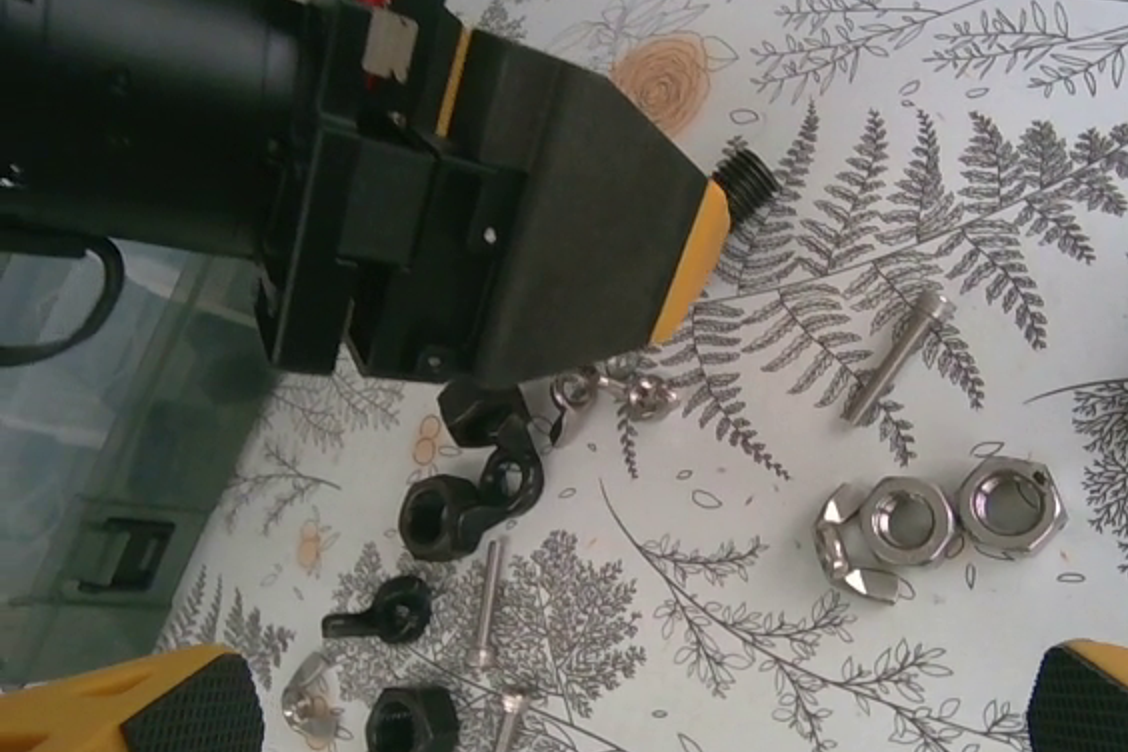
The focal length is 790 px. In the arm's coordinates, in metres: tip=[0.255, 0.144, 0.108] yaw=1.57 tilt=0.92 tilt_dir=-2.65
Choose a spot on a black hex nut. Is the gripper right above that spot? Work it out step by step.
Black hex nut: at (411, 733)
Going straight down, the gripper lands at: (879, 670)
Gap right in the image: about -0.134 m
Gap up in the image: about -0.018 m
Image right, in the arm's axes = (cos(yaw), sin(yaw)) = (cos(1.57), sin(1.57)) = (0.001, 1.000)
Image up, in the arm's axes = (-sin(yaw), cos(yaw)) = (-1.000, 0.001)
Move = gap right * image right + gap up * image up = -0.134 * (0.001, 1.000) + (-0.018) * (-1.000, 0.001) = (0.018, -0.134) m
Goal = tip + move = (0.255, 0.144) + (0.018, -0.134) = (0.273, 0.010) m
Distance to move = sqrt(0.018^2 + (-0.134)^2) = 0.135 m
Lined up (within 0.02 m)? 0.135 >= 0.02, so no
